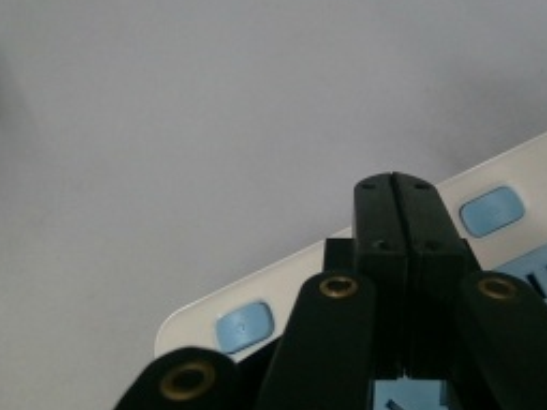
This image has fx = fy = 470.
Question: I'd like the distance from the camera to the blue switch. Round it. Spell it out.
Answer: fourteen centimetres

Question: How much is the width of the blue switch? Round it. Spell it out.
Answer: one centimetre

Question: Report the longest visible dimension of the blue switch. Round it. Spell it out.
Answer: two centimetres

